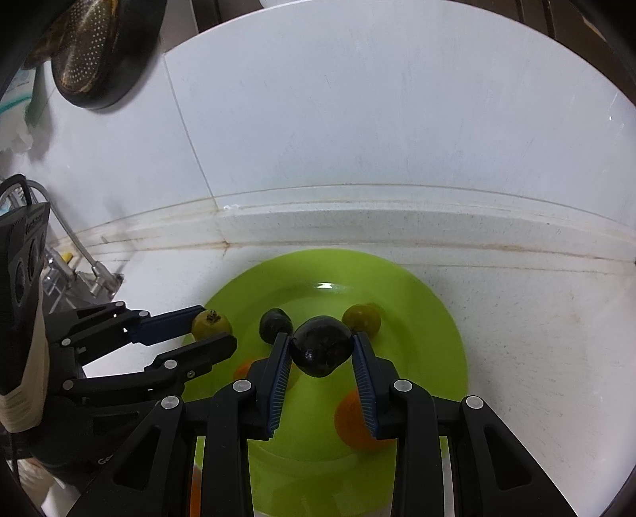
<question>What distance is the spot at (454, 201) from the camera at?</question>
<answer>20.9 cm</answer>
<question>What distance is the spot at (378, 226) from the camera at?</question>
<answer>23.8 cm</answer>
<question>What distance is the spot at (314, 385) from the camera at?</question>
<answer>16.1 cm</answer>
<question>What distance is the spot at (206, 342) from the camera at?</question>
<answer>12.2 cm</answer>
<question>What distance is the spot at (324, 70) from the camera at?</question>
<answer>14.4 cm</answer>
<question>What distance is the spot at (224, 100) from the camera at?</question>
<answer>16.9 cm</answer>
